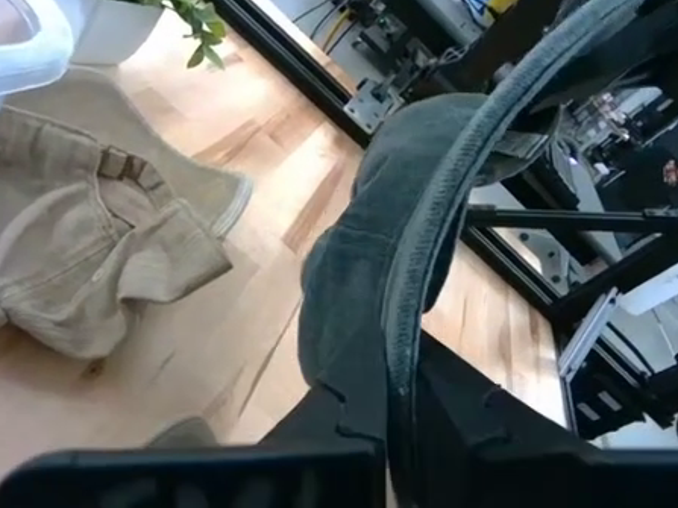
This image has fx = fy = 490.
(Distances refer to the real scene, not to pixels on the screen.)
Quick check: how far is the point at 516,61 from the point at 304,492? About 22.6 inches
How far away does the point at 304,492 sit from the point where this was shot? About 1.4 inches
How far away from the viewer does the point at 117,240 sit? About 12.5 inches
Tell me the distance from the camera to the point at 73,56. About 15.9 inches
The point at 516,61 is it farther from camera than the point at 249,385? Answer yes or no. Yes
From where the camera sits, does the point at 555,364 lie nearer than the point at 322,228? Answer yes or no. No
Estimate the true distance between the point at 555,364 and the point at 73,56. About 26.0 inches
